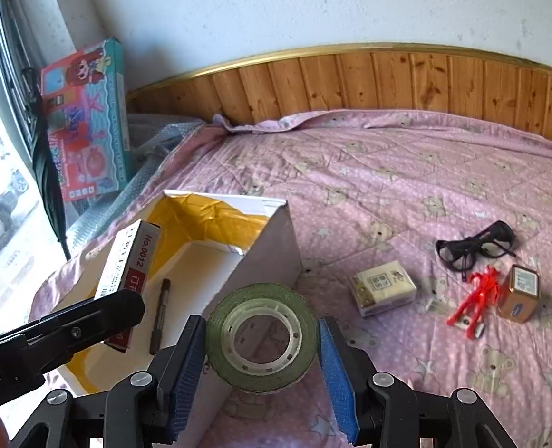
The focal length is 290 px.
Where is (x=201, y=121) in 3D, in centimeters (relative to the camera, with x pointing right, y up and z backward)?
(-22.1, 31.5, -83.6)

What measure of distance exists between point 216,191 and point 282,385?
1.783ft

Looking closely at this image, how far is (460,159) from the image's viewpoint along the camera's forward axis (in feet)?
1.77

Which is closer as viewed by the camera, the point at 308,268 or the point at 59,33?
the point at 308,268

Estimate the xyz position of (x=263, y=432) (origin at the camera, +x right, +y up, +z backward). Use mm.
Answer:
(-10, -216, -248)

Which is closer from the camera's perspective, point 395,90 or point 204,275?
point 204,275

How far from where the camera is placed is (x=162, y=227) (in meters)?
0.46

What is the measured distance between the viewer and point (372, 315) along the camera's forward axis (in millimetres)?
334

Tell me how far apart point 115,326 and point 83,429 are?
6.3 cm

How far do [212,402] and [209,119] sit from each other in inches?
32.57

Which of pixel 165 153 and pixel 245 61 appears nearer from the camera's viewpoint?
pixel 245 61

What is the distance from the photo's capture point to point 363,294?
0.33m

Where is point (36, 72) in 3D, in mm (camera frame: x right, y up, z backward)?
(-851, 580, -687)

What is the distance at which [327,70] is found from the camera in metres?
0.66

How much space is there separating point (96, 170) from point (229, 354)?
2.749ft

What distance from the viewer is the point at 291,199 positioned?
1.818ft

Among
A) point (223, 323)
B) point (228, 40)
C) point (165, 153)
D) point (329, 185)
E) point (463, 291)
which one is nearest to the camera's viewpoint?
point (223, 323)

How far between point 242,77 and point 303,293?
638 millimetres

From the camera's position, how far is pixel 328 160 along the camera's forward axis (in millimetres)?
619

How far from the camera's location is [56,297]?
45.9cm

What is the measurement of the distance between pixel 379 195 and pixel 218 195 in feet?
0.94

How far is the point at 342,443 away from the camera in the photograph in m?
0.23

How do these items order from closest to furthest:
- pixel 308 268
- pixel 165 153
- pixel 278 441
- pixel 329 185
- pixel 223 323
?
pixel 223 323 → pixel 278 441 → pixel 308 268 → pixel 329 185 → pixel 165 153
